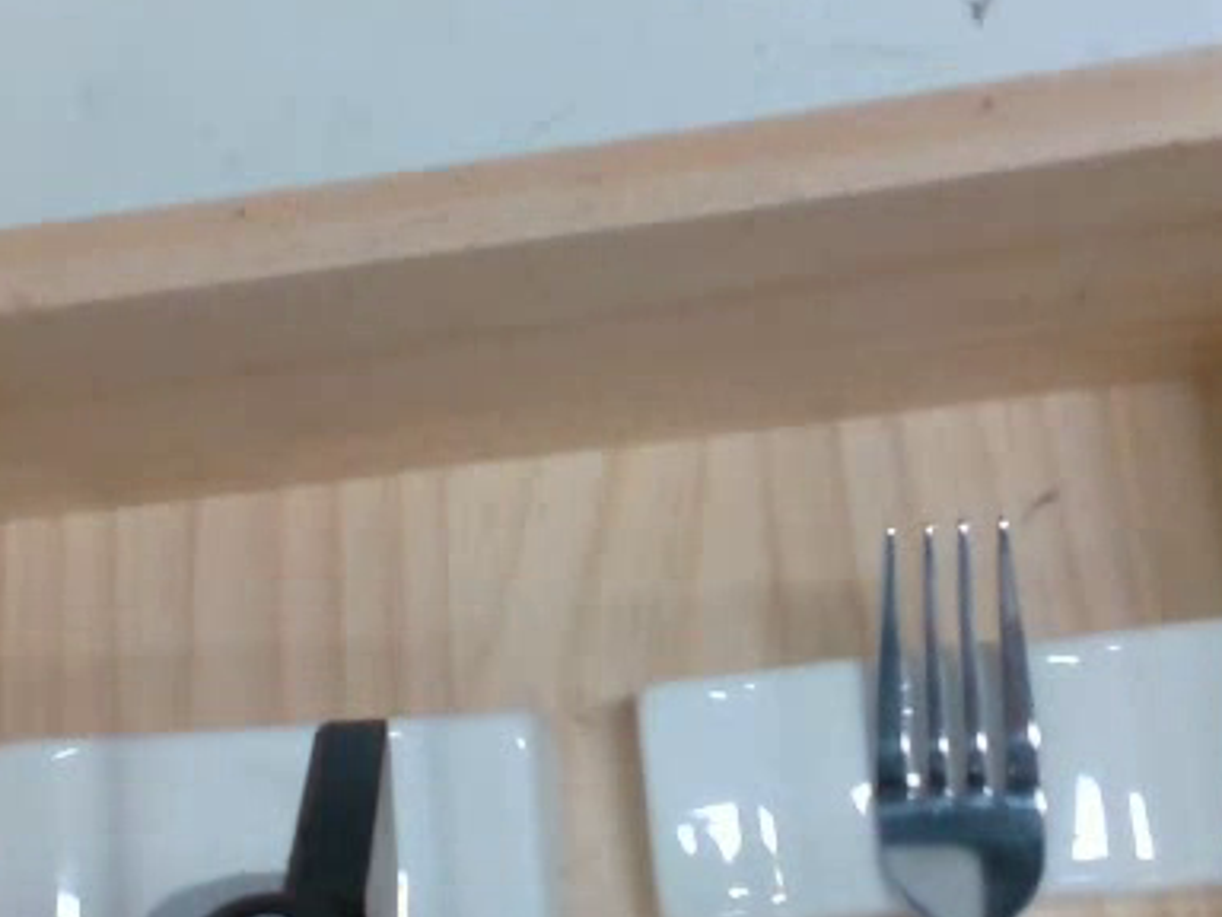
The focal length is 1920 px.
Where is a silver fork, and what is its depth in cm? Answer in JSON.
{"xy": [962, 838], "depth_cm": 31.0}
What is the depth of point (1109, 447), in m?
0.347
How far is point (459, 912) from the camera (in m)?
0.326
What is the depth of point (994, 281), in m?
0.309
